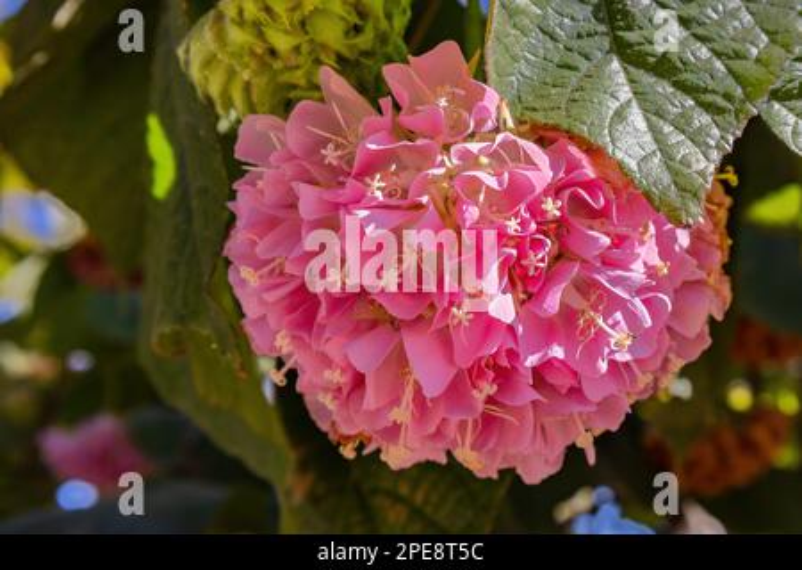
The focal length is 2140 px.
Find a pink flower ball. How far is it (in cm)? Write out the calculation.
Location: (466, 342)
Edge pixels: (237, 189), (694, 357)
Apparent size = sqrt((694 - 237)^2 + (357 - 189)^2) = 487 px
Actual size ≈ 12.0 cm
Distance from the camera = focal length * actual size / apparent size = 2140 * 12.0 / 487 = 52.7 cm
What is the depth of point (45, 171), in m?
0.730
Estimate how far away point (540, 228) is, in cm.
52.3
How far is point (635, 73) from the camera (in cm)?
51.6
